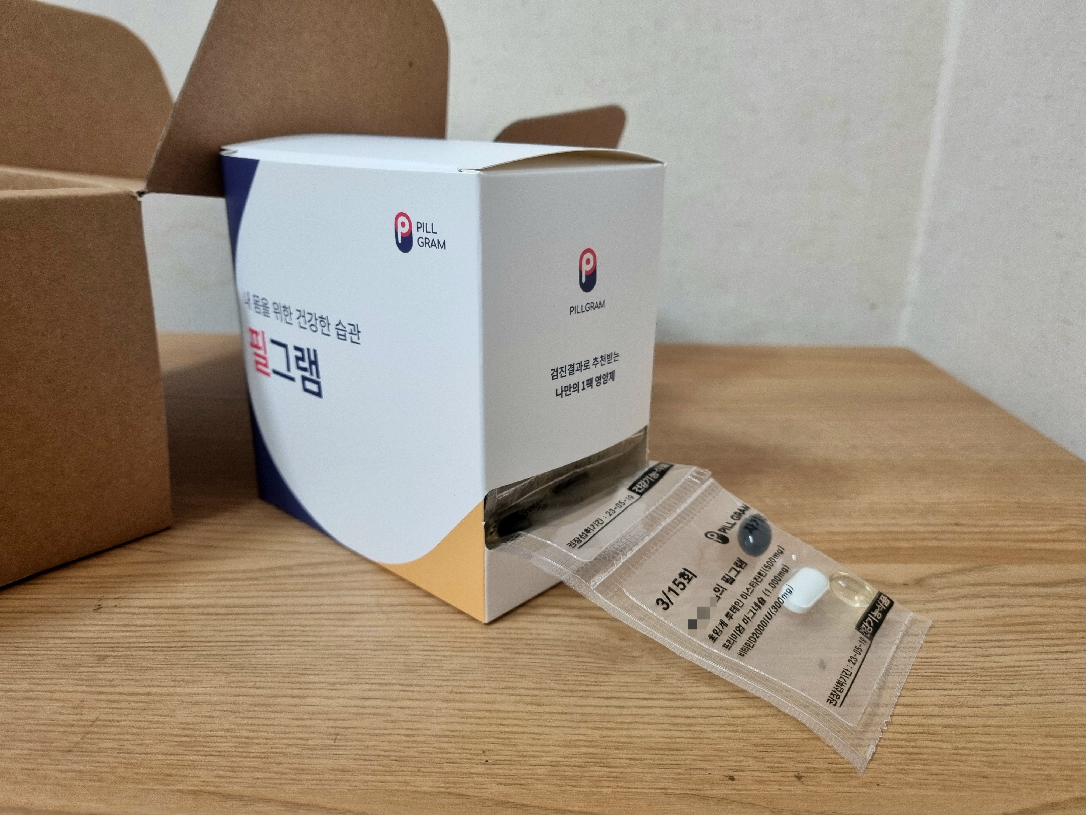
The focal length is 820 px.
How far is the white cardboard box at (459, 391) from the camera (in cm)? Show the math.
Opposite edges: (477, 140), (477, 620)
Physical size ~ 15.6 cm
Apparent size = 620 - 140 = 480 px
Depth = focal length * physical size / apparent size = 820 * 15.6 / 480 = 26.6 cm
